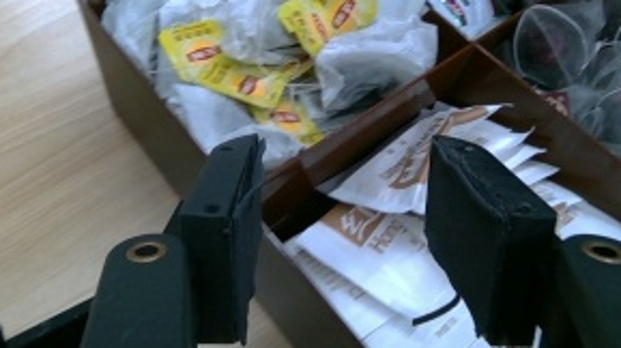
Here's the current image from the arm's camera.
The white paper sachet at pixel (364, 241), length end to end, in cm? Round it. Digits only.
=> 5
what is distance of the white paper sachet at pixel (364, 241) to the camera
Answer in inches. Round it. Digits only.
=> 7
